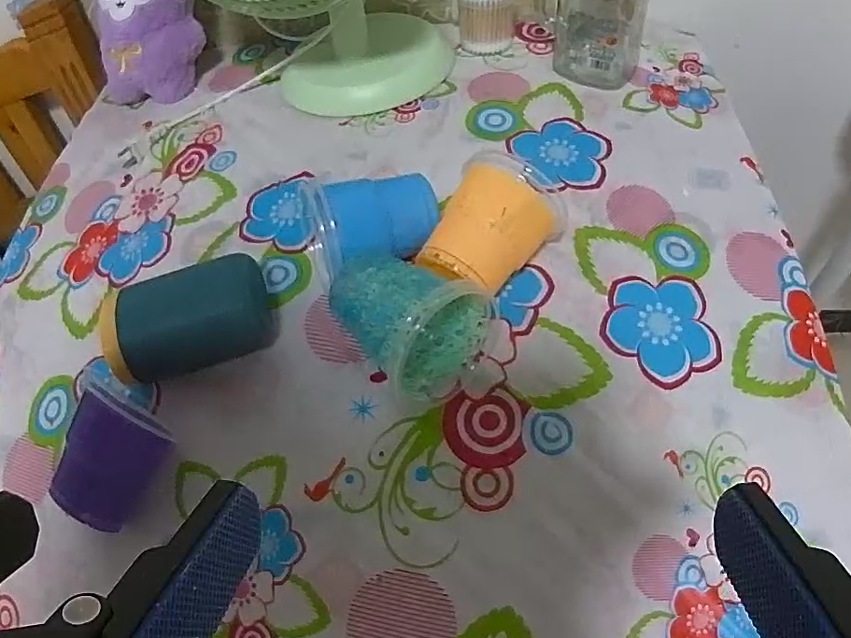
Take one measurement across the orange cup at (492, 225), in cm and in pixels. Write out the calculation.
Physical size ≈ 6.2 cm
Endpoints: (448, 201), (537, 249)
Size in pixels = √((537 - 448)² + (249 - 201)²) = 101 px
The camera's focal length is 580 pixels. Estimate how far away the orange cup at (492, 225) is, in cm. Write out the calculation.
Depth = focal length · physical size / size in pixels = 580 · 6.2 / 101 = 35.6 cm
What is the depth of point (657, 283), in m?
0.38
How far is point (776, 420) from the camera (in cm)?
32.6
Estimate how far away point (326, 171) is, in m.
0.45
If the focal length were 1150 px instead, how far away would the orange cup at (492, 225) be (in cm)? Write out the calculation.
Depth = focal length · physical size / size in pixels = 1150 · 6.2 / 101 = 70.6 cm
